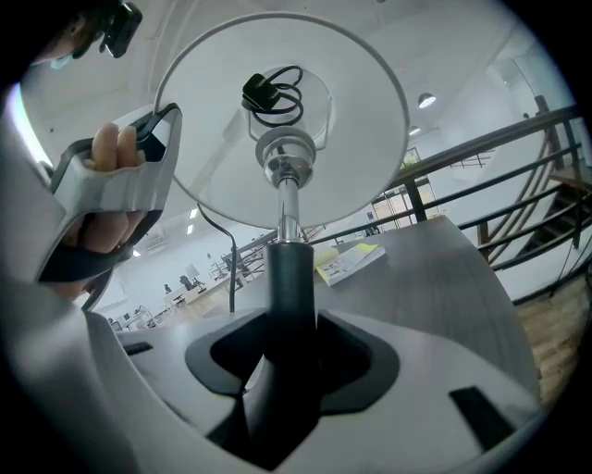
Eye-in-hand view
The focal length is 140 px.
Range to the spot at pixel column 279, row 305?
Estimated at 8.4 cm.
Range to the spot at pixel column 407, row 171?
Estimated at 56.2 cm.
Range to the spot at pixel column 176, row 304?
Estimated at 413.7 cm.
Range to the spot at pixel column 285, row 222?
Estimated at 9.3 cm.
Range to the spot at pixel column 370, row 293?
Estimated at 33.9 cm.
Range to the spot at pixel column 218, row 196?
Estimated at 14.0 cm.
